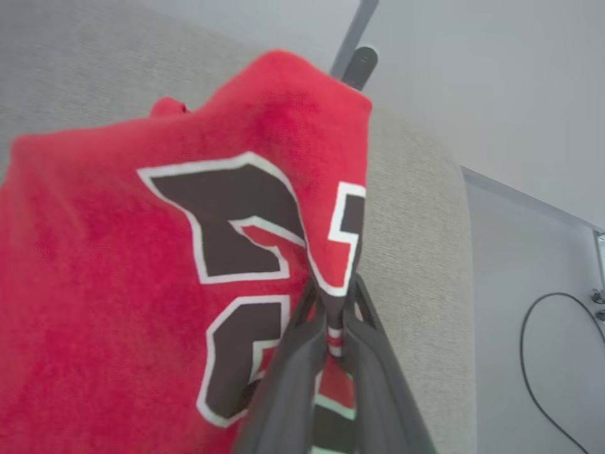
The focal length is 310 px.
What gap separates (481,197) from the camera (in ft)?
2.543

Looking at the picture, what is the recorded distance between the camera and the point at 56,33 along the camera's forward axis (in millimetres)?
268

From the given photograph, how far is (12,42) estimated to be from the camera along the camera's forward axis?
25.0 centimetres

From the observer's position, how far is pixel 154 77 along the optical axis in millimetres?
274

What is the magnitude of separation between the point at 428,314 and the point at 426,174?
14.6cm

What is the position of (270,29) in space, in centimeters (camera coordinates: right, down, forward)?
(-4.3, -27.0, 44.9)

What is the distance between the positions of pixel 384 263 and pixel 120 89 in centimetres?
25.0

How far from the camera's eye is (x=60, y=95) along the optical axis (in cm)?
24.0

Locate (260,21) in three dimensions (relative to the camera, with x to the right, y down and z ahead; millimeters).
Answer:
(-54, -274, 439)

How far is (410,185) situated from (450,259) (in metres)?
0.083

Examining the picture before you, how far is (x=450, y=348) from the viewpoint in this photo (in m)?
0.250

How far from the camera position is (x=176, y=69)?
28.2 cm

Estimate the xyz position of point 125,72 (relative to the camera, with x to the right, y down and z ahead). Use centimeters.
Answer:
(-14.0, -12.3, 26.8)

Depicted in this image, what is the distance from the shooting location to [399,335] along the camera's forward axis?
0.790ft

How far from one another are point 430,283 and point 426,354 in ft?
0.209

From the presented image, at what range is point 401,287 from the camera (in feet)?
0.854

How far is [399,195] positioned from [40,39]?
31.9cm
